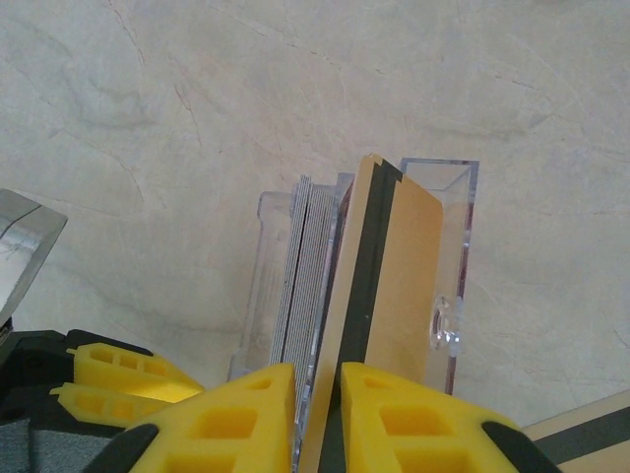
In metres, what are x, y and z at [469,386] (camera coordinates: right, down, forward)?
(0.081, 0.076, 0.197)

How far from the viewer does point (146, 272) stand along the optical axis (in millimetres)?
251

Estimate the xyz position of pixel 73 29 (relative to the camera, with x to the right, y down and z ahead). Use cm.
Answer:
(-18.4, -16.2, 29.8)

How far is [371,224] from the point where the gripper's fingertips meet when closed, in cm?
4.2

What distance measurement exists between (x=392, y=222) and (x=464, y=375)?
133 mm

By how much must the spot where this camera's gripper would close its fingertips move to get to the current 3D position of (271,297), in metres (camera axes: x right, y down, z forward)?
(-0.025, 0.000, 0.135)

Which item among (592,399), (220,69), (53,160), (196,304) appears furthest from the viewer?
(53,160)

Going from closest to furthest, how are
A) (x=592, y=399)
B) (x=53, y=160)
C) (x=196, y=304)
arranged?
(x=592, y=399) → (x=196, y=304) → (x=53, y=160)

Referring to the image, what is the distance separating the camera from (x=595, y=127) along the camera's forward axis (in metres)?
0.202

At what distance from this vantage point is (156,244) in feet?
0.827

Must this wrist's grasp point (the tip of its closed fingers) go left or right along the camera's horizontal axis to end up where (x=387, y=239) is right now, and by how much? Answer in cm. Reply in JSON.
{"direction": "right", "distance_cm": 1.9}

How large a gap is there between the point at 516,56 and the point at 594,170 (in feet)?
0.251

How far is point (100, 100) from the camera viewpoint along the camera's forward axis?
0.281m

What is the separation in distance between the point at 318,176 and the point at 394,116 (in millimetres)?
57

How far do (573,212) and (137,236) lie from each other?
0.846ft

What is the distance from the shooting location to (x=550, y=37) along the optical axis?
0.700 ft

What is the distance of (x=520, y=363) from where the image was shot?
193 mm

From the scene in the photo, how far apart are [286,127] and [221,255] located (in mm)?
90

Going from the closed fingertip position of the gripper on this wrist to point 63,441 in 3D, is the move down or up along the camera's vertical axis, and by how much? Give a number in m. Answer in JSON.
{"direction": "down", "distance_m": 0.030}

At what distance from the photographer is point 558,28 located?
21.3 cm

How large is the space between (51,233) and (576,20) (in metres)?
0.274

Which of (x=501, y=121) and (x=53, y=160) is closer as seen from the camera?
(x=501, y=121)

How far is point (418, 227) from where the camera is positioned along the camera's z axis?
0.112 metres

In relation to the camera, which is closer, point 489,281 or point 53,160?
point 489,281

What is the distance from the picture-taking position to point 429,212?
115 millimetres

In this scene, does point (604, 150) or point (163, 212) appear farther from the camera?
point (163, 212)

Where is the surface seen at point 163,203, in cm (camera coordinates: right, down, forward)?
(-9.7, -2.3, 25.5)
